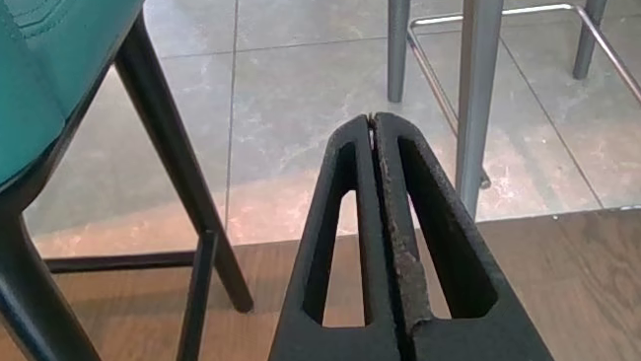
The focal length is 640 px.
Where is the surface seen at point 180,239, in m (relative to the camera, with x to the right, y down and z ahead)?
(-0.223, 0.093, 1.023)

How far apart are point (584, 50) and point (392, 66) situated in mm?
385

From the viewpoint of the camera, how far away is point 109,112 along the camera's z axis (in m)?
1.291

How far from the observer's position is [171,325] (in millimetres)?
905

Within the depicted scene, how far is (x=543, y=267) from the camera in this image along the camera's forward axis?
94.1 centimetres

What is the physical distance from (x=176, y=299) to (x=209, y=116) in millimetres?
441

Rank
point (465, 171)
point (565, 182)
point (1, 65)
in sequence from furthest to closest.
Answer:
point (565, 182) > point (465, 171) > point (1, 65)

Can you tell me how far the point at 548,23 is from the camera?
1.458 m

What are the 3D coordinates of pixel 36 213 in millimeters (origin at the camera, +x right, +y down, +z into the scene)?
(-480, 55, 1081)

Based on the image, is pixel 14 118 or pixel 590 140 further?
pixel 590 140

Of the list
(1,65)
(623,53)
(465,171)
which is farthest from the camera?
(623,53)

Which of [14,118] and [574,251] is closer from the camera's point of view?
[14,118]

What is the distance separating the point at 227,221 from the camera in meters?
1.050

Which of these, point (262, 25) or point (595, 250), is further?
point (262, 25)

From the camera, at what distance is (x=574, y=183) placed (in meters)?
1.062

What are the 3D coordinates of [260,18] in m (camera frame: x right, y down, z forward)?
(-0.148, -0.400, 1.558)

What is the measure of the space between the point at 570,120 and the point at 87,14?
1031 mm

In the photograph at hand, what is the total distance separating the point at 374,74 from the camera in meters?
1.349

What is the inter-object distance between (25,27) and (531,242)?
0.840m

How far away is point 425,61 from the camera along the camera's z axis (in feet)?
4.073

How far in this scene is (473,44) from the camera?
2.447 feet

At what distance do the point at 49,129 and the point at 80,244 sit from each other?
761mm

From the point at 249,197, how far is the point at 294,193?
75 mm
